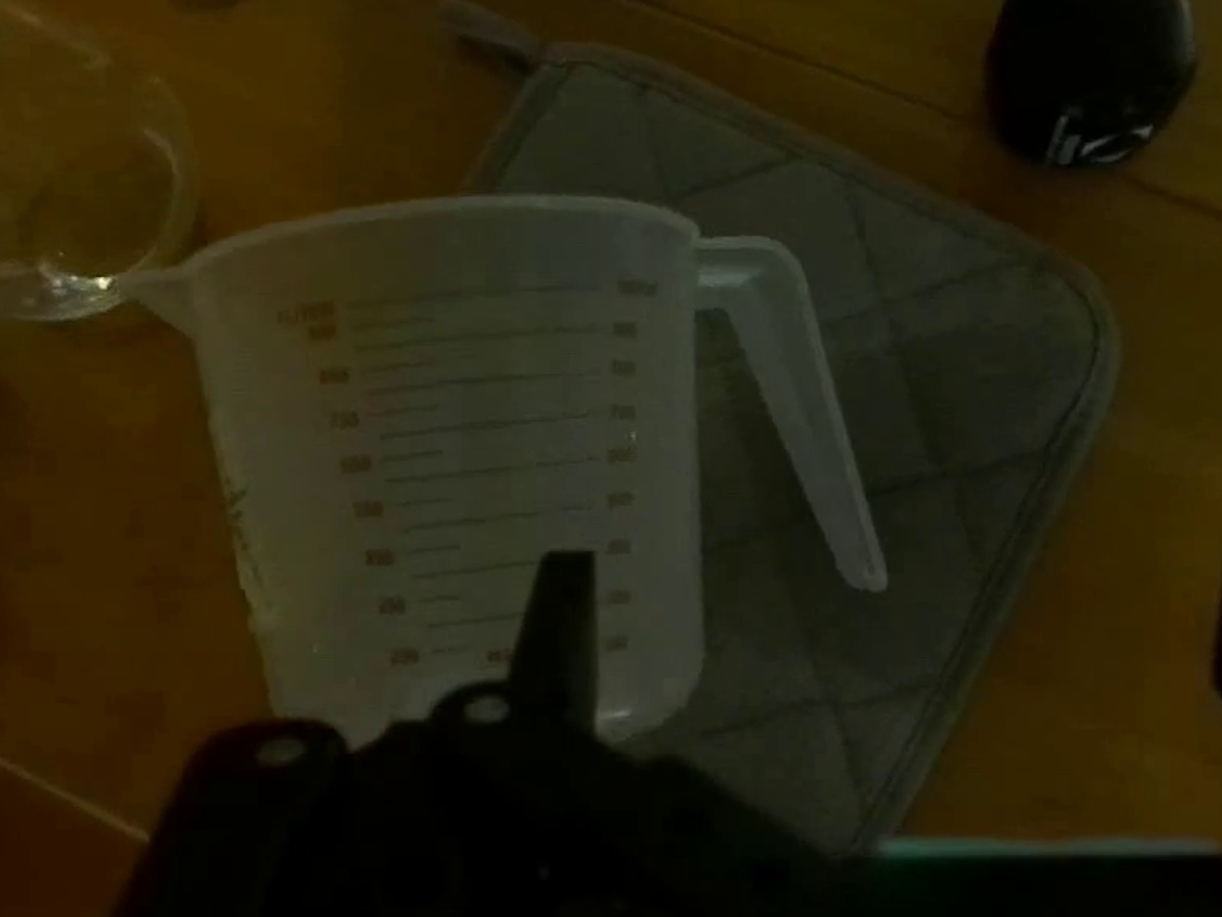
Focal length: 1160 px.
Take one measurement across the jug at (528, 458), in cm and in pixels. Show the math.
Physical span ≈ 15.9 cm
Opposite edges: (234, 541), (828, 374)
Apparent span = √((828 − 234)² + (541 − 374)²) = 617 px
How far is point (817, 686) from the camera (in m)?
0.342
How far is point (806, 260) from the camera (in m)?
0.358
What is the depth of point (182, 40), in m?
0.398
